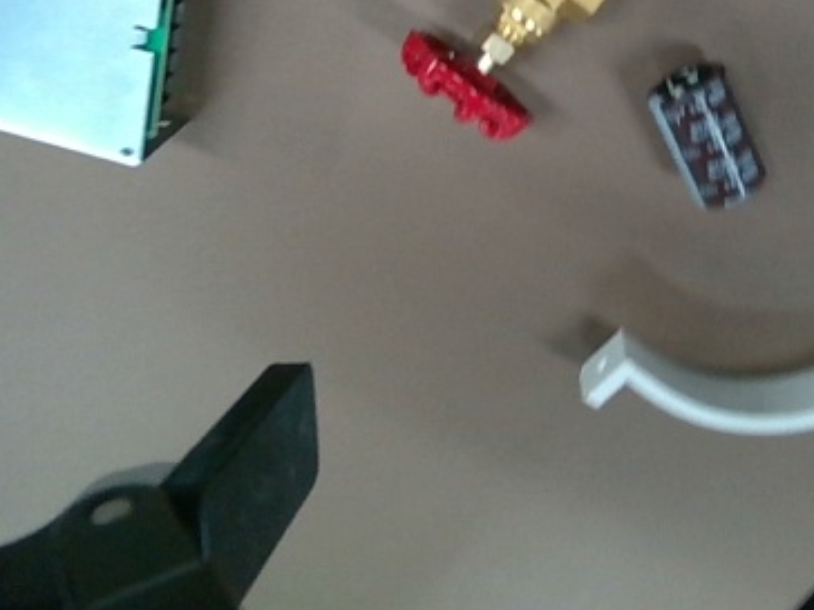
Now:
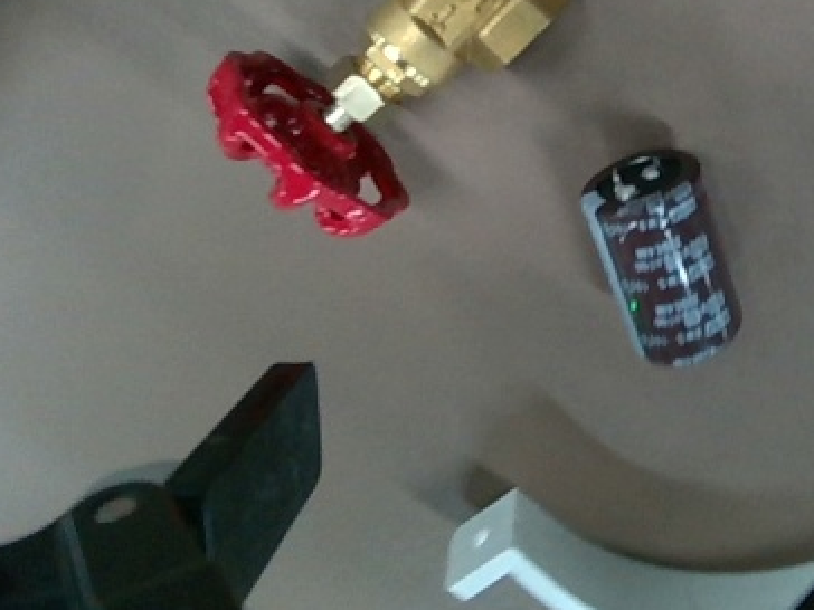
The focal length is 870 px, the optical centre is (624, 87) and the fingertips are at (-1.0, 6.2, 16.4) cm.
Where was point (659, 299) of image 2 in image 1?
[709, 160]
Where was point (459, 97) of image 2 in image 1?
[555, 44]
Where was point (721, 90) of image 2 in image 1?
[731, 15]
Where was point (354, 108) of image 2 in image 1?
[496, 55]
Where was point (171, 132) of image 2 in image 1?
[361, 95]
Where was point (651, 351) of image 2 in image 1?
[707, 199]
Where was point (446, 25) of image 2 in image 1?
out of view
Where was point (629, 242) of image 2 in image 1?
[684, 123]
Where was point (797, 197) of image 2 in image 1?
[792, 83]
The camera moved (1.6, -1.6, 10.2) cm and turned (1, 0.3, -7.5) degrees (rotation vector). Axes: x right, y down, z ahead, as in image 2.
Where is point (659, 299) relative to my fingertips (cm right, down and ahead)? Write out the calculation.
Same point in image 1: (709, 160)
Lens distortion: small
With the camera's turn undone = (709, 160) rotated by (-1, -0.3, 7.5) degrees = (693, 185)
Parallax in y = 185 - 299 = -114 px
Pixels from centre = 185 - 87 = 98 px
Depth = (focal length * move down - pixels from centre * move ahead) / parallax = (870 * (-1.6) - 98 * 10.2) / (-114) = (-1392 - 999.6) / (-114) = -2391.6 / (-114) = 21.0 cm
Right of the camera = (x - centre x) * depth / focal length = (659 - 624) * 21.0 / 870 = 0.8 cm
Down from the camera = (y - centre y) * depth / focal length = (299 - 87) * 21.0 / 870 = 5.1 cm
From the fingertips = (right, down, depth) - fingertips = (0.8, 5.1, 21.0) - (-1.0, 6.2, 16.4) = (1.8, -1.1, 4.6) cm
Would the fingertips close on that exact spot? no
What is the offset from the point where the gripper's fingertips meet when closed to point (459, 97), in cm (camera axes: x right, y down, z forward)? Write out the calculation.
Same point in image 1: (555, 44)
Lens distortion: small
With the camera's turn undone = (555, 44) rotated by (-1, -0.3, 7.5) degrees = (556, 50)
Parallax in x = 556 - 459 = 97 px
Pixels from centre = 556 - 624 = -68 px
Depth = (focal length * move right - pixels from centre * move ahead) / parallax = (870 * 1.6 - (-68) * 10.2) / 97 = (1392 - (-693.6)) / 97 = 2085.6 / 97 = 21.5 cm
Right of the camera = (x - centre x) * depth / focal length = (459 - 624) * 21.5 / 870 = -4.1 cm
Down from the camera = (y - centre y) * depth / focal length = (97 - 87) * 21.5 / 870 = 0.2 cm
From the fingertips = (right, down, depth) - fingertips = (-4.1, 0.2, 21.5) - (-1.0, 6.2, 16.4) = (-3.1, -6.0, 5.1) cm
Would the fingertips close on that exact spot? no
